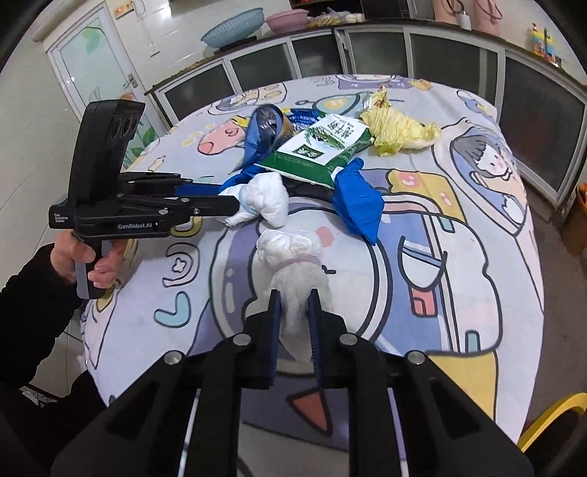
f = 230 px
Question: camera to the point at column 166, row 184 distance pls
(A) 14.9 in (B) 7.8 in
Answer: B

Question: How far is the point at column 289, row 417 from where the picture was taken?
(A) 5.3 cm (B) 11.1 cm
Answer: B

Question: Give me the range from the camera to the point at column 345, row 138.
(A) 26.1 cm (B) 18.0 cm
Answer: A

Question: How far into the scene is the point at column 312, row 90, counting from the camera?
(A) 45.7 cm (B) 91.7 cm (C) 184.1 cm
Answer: A

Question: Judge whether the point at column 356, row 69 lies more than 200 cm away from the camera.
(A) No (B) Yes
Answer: A

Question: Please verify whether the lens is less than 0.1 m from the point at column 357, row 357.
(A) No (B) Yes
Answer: B

